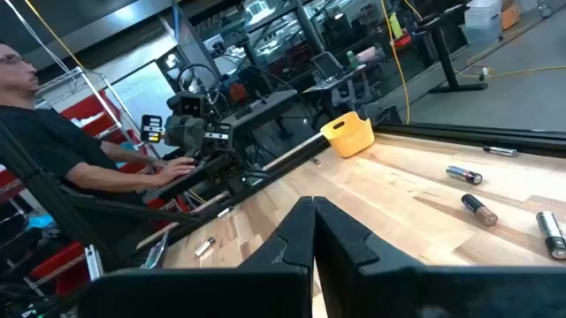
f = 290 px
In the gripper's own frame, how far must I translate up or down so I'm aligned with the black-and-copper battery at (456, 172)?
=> 10.1 cm down
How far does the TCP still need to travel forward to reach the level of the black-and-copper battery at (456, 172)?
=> 27.2 cm
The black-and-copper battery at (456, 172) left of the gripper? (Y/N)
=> N
